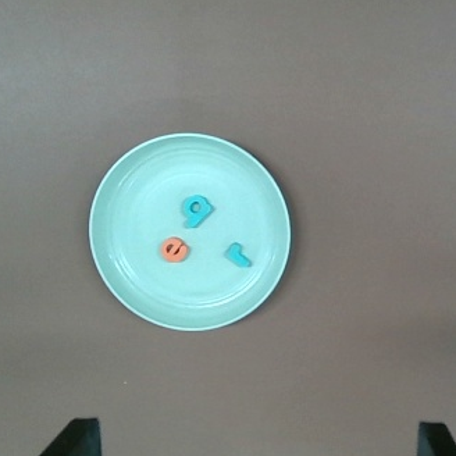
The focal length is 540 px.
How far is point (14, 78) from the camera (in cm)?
53.0
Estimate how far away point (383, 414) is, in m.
0.592
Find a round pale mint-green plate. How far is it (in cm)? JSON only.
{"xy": [202, 292], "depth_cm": 56.2}
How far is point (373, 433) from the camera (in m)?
0.595
